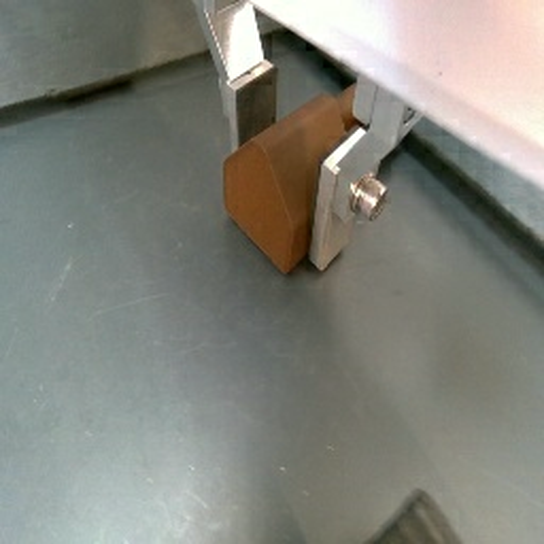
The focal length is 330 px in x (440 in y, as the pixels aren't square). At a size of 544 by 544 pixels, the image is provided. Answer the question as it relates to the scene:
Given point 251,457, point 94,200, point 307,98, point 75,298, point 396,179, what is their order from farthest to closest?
point 307,98 > point 396,179 > point 94,200 > point 75,298 > point 251,457

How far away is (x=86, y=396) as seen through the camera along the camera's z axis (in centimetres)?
10.8

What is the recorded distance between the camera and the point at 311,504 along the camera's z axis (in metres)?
0.097

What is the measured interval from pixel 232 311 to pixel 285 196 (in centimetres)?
3.8

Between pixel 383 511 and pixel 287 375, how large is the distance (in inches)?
1.66

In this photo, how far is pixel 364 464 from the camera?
4.09 inches

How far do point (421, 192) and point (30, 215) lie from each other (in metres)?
0.186

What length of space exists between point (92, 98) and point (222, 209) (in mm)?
103

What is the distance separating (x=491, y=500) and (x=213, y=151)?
6.21 inches

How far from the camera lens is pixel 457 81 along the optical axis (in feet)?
0.197

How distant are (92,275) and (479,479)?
14.7 cm

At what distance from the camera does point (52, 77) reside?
17.6 centimetres

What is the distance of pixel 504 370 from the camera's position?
0.405 ft

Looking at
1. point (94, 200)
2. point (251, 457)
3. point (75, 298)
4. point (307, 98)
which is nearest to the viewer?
point (251, 457)

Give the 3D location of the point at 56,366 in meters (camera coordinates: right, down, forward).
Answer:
(-0.071, 0.023, 0.112)

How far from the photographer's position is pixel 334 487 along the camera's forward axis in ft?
0.328

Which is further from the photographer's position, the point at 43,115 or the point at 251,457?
the point at 43,115

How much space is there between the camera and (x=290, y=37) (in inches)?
9.62

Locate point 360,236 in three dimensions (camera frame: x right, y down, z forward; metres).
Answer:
(0.043, -0.013, 0.152)

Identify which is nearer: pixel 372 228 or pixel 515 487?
pixel 515 487

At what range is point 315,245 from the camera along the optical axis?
13.2 cm

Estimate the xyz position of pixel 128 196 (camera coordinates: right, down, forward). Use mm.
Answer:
(-64, -27, 154)

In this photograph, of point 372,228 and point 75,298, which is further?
point 372,228
